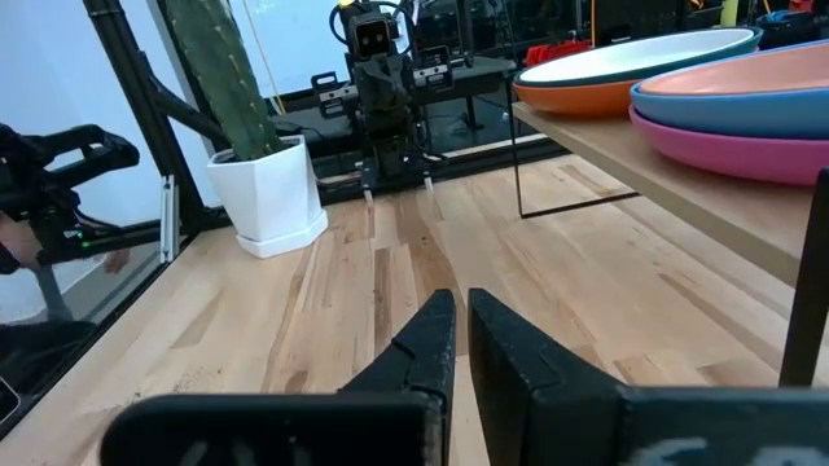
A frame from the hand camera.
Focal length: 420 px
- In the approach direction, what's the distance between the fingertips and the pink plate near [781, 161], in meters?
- 0.066 m.
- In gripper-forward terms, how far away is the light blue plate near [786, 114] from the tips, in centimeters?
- 6.4 cm.
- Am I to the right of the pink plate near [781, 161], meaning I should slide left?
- Nope.
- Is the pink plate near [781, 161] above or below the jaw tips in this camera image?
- Above.
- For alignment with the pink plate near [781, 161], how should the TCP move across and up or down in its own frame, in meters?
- Right by 0.128 m, then up by 0.026 m.
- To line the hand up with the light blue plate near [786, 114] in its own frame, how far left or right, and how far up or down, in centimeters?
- Right by 12.3 cm, then up by 4.3 cm.
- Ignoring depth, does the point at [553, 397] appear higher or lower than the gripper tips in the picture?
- Lower.
